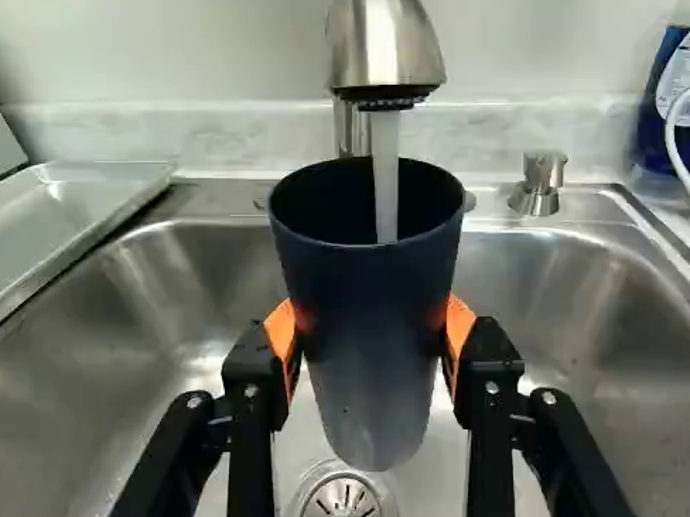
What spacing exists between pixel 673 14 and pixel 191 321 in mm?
652

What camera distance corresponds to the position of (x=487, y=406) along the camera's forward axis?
117 mm

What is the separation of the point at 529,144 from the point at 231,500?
45.4 centimetres

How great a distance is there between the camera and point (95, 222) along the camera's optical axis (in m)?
0.352

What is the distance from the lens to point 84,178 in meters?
0.509

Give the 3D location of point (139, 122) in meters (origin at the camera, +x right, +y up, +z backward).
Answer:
(-0.283, 0.188, -0.481)

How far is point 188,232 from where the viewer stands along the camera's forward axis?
16.19 inches

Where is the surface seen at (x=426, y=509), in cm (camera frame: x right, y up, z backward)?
(8.4, -25.7, -35.0)

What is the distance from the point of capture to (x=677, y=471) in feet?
0.750

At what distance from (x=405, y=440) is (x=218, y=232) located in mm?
319

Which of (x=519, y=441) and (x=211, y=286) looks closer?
(x=519, y=441)

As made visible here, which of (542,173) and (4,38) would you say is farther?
(4,38)

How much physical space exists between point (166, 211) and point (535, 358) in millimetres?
479

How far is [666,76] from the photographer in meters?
0.312

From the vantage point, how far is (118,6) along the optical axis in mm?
418

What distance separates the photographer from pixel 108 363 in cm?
37.7

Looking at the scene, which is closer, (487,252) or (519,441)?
(519,441)

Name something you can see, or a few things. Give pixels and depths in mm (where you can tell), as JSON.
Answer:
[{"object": "tray", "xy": [21, 254], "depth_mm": 371}, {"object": "dark cup", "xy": [366, 315]}, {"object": "faucet", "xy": [383, 30]}, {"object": "sink", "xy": [185, 294], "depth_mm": 443}]
